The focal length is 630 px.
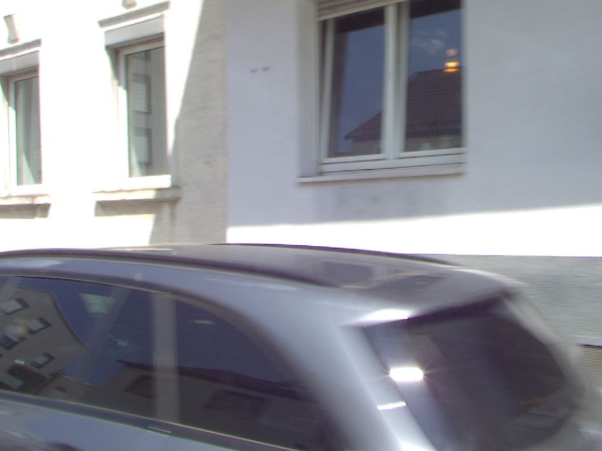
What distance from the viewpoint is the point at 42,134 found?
8333 mm

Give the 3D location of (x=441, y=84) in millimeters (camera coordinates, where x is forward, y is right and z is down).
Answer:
(5293, 1194, -1156)

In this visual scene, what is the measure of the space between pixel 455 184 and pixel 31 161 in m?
6.92

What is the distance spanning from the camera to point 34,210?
28.1 feet

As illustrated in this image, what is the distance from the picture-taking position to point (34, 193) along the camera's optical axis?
8.85 metres

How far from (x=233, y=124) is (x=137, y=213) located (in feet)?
5.74

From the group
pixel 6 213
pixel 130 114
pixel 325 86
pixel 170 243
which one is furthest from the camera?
pixel 6 213

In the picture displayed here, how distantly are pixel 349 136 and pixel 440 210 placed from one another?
303 cm

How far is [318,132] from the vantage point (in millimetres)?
6021

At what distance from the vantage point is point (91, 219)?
25.7ft

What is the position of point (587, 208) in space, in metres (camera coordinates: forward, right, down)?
(4.36, 2.03, -0.12)

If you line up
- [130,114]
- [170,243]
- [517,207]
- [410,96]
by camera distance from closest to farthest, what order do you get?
[517,207] → [410,96] → [170,243] → [130,114]

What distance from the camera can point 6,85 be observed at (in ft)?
29.9

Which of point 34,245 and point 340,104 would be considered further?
point 34,245

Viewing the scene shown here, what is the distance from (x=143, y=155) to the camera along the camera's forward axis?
812cm

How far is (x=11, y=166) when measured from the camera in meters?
9.16

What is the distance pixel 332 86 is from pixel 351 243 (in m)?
1.55

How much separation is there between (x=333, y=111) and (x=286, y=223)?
121cm

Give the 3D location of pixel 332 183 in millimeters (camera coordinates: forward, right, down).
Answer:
(5644, 284, -364)

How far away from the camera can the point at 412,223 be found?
204 inches

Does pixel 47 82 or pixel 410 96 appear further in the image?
pixel 47 82

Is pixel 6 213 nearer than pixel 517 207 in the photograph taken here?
No

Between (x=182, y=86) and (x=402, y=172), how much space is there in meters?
2.76
